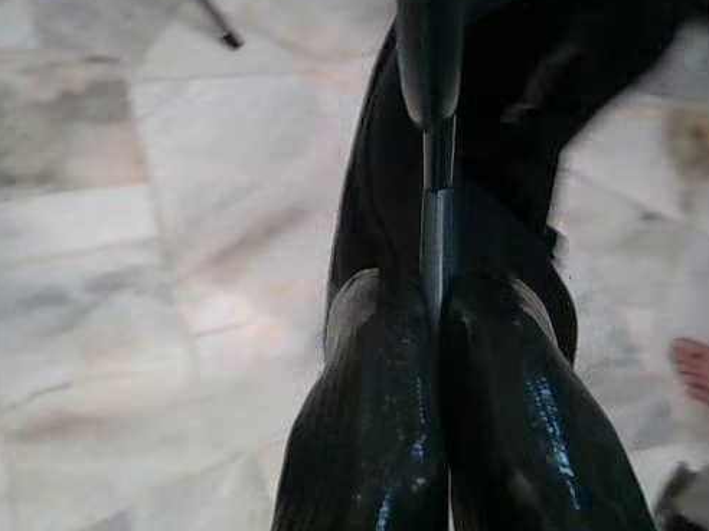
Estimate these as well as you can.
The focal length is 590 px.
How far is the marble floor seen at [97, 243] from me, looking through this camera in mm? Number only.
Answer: 932
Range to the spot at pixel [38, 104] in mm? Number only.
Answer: 1045
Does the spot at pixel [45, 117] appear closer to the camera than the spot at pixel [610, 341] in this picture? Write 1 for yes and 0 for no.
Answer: 0
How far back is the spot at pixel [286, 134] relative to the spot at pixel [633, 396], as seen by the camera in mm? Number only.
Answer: 160
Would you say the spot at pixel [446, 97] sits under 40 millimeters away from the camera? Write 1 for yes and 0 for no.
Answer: 0
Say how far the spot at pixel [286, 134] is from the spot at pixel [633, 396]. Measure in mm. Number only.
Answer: 707
